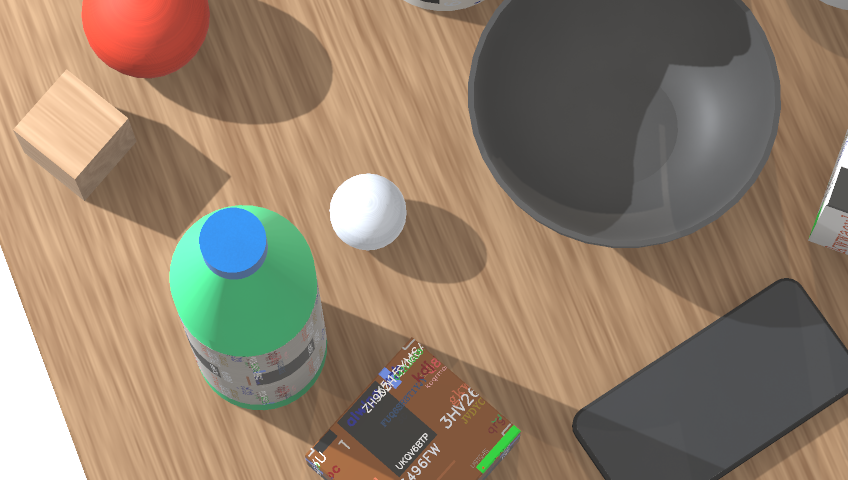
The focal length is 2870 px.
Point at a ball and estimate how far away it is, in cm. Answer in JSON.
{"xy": [368, 212], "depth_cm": 146.5}
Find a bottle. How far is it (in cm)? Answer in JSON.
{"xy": [250, 306], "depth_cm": 131.1}
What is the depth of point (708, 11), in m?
1.494
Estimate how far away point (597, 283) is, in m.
1.496
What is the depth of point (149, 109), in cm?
152.1
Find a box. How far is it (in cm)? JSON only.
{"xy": [414, 427], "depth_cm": 144.9}
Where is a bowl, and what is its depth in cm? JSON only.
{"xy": [624, 113], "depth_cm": 151.5}
